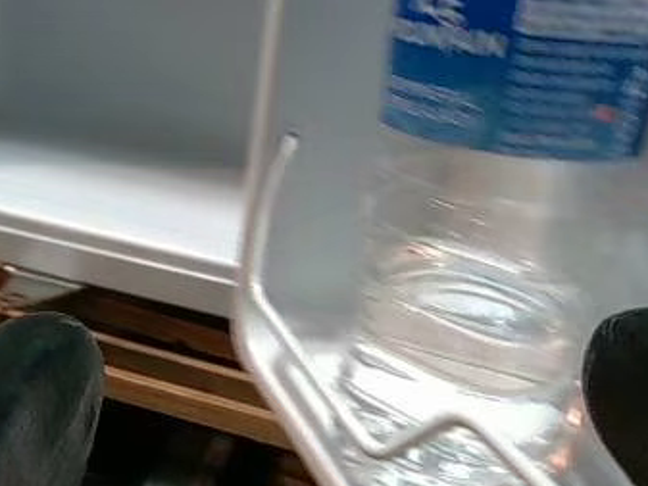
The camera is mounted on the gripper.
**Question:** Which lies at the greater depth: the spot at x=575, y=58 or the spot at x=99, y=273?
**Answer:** the spot at x=99, y=273

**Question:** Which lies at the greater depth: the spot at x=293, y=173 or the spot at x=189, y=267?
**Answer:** the spot at x=189, y=267

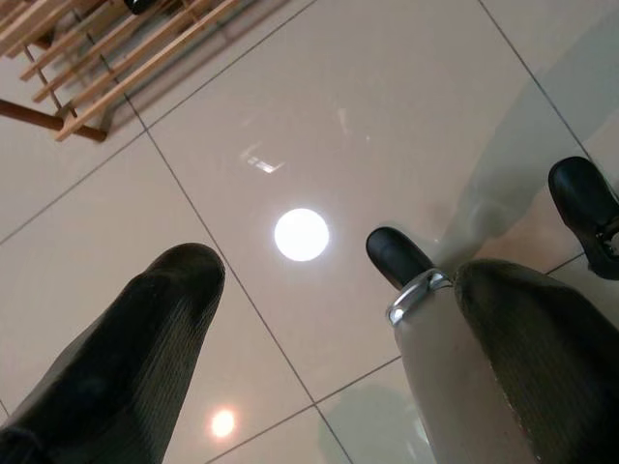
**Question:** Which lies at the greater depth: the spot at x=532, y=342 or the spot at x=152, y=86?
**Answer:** the spot at x=152, y=86

